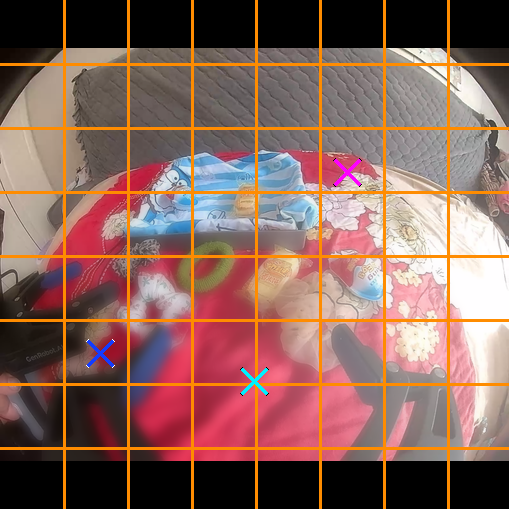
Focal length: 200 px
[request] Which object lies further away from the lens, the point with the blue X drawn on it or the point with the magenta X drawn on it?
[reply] point with the magenta X drawn on it
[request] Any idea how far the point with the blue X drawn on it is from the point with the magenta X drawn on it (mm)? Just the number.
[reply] 593
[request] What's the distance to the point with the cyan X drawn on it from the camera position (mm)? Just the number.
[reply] 168
